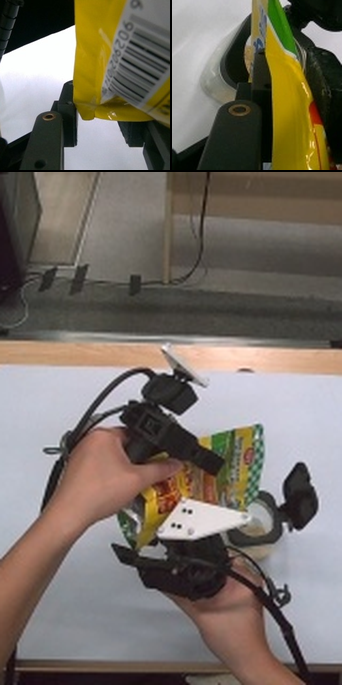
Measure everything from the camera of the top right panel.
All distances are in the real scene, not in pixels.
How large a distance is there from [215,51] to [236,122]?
220mm

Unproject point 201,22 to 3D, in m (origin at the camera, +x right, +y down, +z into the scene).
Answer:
(-0.059, -0.066, 0.281)

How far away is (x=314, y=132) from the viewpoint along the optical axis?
0.080m

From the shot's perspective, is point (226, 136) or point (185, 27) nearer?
point (226, 136)

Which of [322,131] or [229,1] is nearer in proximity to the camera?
[322,131]

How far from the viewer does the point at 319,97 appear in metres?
0.089

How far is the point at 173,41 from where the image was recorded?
0.266 metres

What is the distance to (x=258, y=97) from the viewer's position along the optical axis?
0.087m

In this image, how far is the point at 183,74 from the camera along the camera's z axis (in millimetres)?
266

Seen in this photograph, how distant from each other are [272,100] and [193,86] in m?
0.197

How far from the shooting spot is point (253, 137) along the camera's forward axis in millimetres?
66

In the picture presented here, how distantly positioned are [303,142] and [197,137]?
20.1 centimetres

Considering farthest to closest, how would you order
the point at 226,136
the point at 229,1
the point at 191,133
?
the point at 229,1, the point at 191,133, the point at 226,136

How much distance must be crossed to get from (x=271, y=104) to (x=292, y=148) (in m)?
0.016

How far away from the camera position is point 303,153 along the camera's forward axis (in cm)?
7.7

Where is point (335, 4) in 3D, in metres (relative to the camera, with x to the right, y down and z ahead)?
(0.063, -0.065, 0.208)

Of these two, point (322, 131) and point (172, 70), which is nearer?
point (322, 131)

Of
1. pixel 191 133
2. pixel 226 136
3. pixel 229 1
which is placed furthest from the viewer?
pixel 229 1

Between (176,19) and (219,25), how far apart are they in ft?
0.149

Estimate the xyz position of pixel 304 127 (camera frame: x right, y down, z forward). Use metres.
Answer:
(0.014, 0.013, 0.080)

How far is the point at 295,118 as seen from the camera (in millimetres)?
82

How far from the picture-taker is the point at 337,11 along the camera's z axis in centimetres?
21.4
